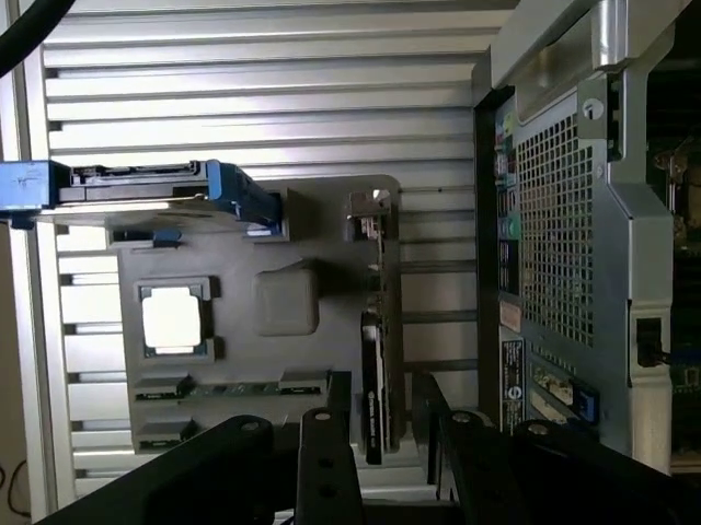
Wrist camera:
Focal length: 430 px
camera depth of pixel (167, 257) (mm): 332
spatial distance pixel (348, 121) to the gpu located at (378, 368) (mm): 190
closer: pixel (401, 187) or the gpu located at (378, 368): gpu located at (378, 368)
